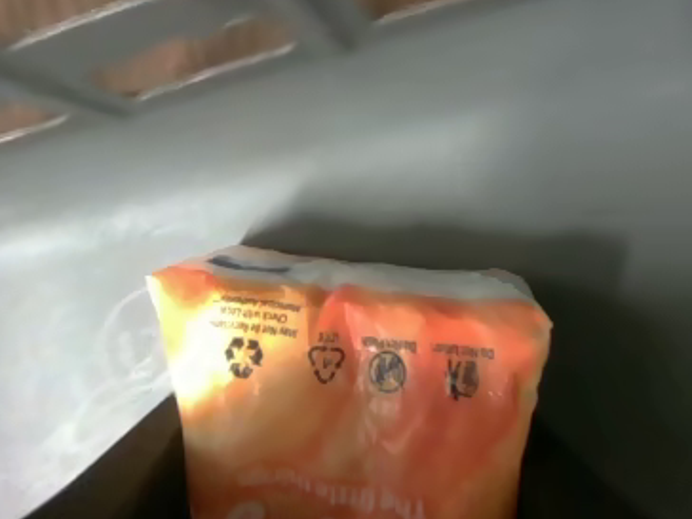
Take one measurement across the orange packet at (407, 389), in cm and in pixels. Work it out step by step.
True span ~ 3.9 cm
Endpoints: (175, 389), (537, 389)
Span in pixels = 537 - 175 = 362 px
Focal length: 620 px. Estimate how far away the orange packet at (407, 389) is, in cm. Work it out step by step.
Depth = focal length * true span / span in pixels = 620 * 3.9 / 362 = 6.7 cm
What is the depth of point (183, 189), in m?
0.105
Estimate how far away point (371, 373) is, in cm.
6.6
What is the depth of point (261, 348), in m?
0.067
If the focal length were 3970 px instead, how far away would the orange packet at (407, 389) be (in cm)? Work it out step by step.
Depth = focal length * true span / span in pixels = 3970 * 3.9 / 362 = 42.8 cm
